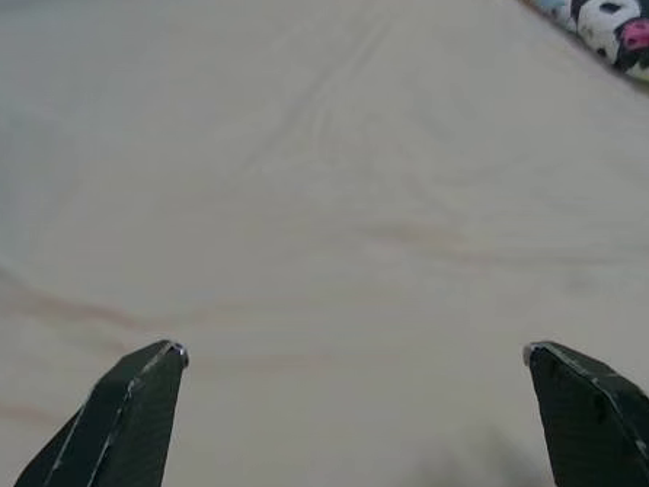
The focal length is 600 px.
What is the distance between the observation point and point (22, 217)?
1.824 feet

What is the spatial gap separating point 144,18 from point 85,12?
0.089m

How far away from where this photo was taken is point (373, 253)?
52.6cm

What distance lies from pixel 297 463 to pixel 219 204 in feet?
0.867

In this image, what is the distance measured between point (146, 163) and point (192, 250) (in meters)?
0.137

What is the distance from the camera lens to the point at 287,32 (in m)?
0.796

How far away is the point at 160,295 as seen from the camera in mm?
496

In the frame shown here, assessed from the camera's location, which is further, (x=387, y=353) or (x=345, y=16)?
(x=345, y=16)

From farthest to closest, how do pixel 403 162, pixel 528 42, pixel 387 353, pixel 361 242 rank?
pixel 528 42
pixel 403 162
pixel 361 242
pixel 387 353

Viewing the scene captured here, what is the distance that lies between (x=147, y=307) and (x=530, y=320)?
0.313 meters

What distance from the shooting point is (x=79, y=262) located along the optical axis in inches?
20.47

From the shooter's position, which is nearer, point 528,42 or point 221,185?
point 221,185

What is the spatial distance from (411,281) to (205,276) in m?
0.176

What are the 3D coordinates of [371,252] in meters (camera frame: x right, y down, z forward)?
(0.041, 0.008, 0.528)

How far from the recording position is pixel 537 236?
1.767 feet

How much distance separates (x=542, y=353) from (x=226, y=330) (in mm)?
387

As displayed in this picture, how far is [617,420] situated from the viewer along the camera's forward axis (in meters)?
0.081

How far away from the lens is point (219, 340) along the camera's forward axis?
46.6cm

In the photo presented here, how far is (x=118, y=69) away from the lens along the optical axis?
2.461 ft

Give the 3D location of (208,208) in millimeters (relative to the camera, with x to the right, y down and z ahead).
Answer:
(-111, -33, 565)

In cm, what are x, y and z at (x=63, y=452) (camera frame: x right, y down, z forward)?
(-3.3, 2.7, 7.4)

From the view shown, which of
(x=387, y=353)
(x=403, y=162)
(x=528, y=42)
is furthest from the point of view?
(x=528, y=42)

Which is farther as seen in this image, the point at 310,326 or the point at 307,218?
the point at 307,218
